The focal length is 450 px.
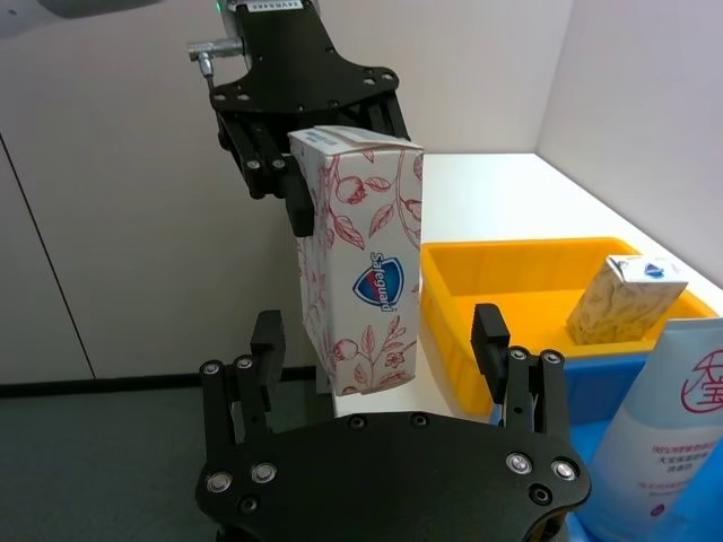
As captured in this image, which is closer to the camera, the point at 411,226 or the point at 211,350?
the point at 411,226

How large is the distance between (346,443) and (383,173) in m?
0.09

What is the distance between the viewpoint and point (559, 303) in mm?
482

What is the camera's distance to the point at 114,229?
0.89 m

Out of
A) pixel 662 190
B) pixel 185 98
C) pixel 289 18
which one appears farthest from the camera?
pixel 185 98

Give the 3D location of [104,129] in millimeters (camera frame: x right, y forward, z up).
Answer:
(-462, 784, 248)

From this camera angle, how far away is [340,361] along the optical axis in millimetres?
181

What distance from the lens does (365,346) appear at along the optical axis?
182 millimetres

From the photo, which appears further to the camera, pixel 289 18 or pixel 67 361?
pixel 67 361

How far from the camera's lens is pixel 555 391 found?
0.464ft

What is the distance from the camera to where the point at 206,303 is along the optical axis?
1.02m

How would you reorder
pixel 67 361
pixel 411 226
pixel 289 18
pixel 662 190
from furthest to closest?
pixel 67 361 → pixel 662 190 → pixel 289 18 → pixel 411 226

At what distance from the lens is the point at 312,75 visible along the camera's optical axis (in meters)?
0.22

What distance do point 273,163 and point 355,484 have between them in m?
0.13

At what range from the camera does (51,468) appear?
96.3cm

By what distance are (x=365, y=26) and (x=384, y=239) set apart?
72.9 centimetres

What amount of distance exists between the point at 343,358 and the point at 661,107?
0.66 meters

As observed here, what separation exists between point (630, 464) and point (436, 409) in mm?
164

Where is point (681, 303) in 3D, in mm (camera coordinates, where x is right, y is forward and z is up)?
(294, 406, -32)

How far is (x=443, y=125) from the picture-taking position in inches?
34.79

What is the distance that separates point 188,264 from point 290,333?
0.30 m

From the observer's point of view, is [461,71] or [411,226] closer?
[411,226]

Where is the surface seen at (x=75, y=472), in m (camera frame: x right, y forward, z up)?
(-0.628, 0.955, -0.445)
